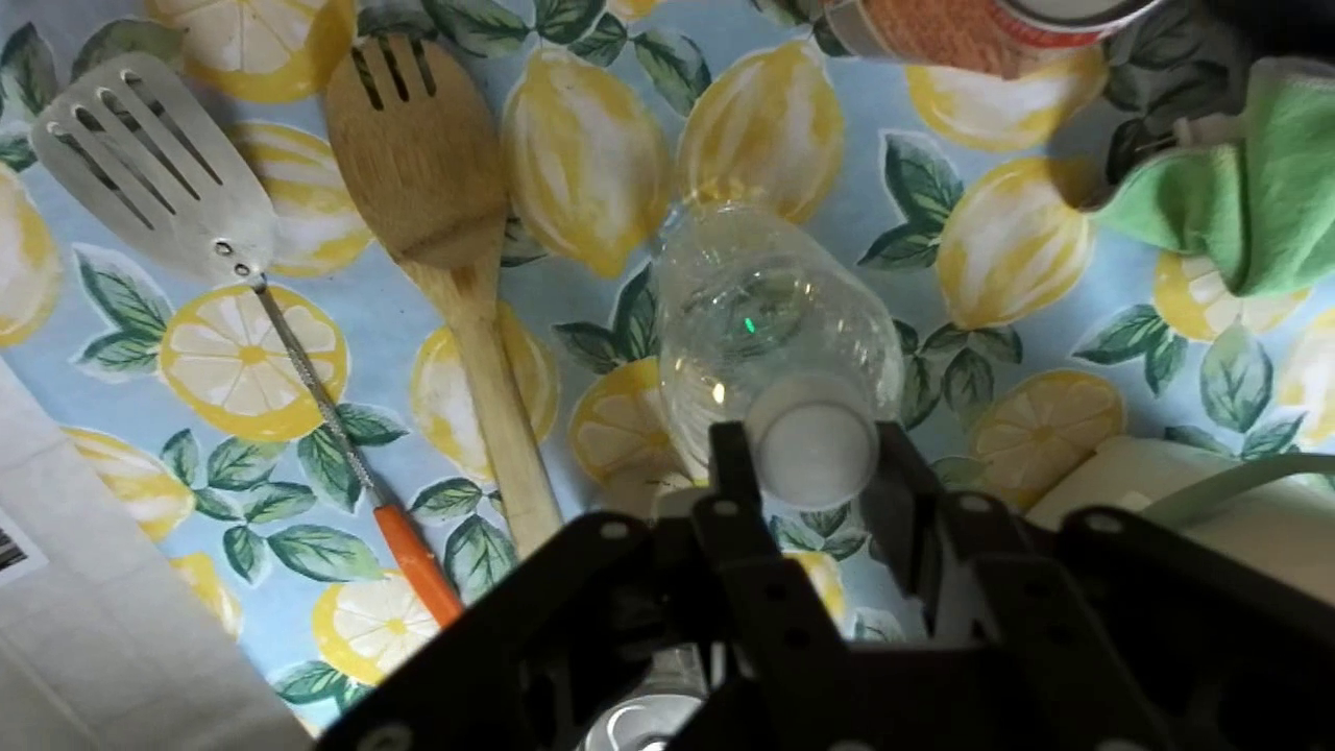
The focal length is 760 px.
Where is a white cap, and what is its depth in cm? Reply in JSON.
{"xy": [816, 450], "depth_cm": 15.7}
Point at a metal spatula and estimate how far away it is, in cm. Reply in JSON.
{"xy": [155, 168], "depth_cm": 29.4}
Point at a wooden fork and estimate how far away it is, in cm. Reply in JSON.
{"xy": [428, 177], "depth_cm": 31.8}
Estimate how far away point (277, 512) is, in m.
0.374
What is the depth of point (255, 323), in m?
0.340
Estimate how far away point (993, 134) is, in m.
0.330
